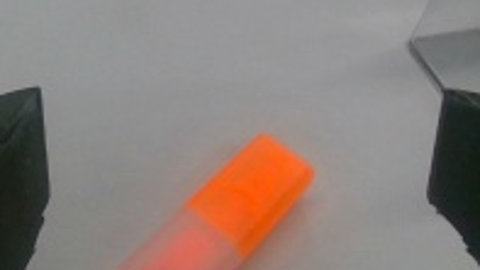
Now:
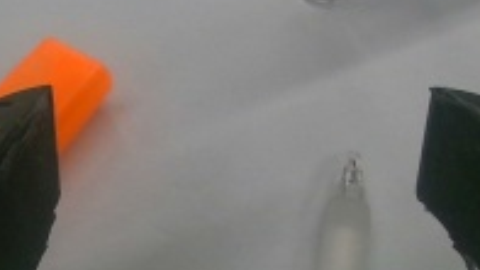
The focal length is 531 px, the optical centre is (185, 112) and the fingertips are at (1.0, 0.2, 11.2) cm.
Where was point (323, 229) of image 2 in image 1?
out of view
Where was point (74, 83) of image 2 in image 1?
[284, 179]
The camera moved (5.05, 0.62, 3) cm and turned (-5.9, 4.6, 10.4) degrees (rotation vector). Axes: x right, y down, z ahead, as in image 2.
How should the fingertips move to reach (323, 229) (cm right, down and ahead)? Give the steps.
Same point in image 1: out of view, so can't triangulate
Depth ~ 13.8 cm
Right of the camera = (x - centre x) * depth / focal length = (323 - 185) * 13.8 / 531 = 3.6 cm
Down from the camera = (y - centre y) * depth / focal length = (229 - 112) * 13.8 / 531 = 3.0 cm
Offset = (right, down, depth) - fingertips = (3.6, 3.0, 13.8) - (1.0, 0.2, 11.2) = (2.6, 2.8, 2.6) cm
Between the fingers? no
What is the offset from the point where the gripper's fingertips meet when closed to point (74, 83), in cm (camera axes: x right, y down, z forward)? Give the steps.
Same point in image 1: (284, 179)
Lens distortion: small
Without the rotation = (284, 179) rotated by (5.9, -4.6, -10.4) degrees = (246, 109)
Shift in x = 246 - 74 = 172 px
Pixels from centre = 246 - 185 = 61 px
Depth = (focal length * move right - pixels from centre * move ahead) / shift = (531 * 5.05 - 61 * 3) / 172 = (2681.55 - 183) / 172 = 2498.55 / 172 = 14.5 cm
Right of the camera = (x - centre x) * depth / focal length = (74 - 185) * 14.5 / 531 = -3.0 cm
Down from the camera = (y - centre y) * depth / focal length = (83 - 112) * 14.5 / 531 = -0.8 cm
Offset = (right, down, depth) - fingertips = (-3.0, -0.8, 14.5) - (1.0, 0.2, 11.2) = (-4.0, -1.0, 3.3) cm
Between the fingers? no
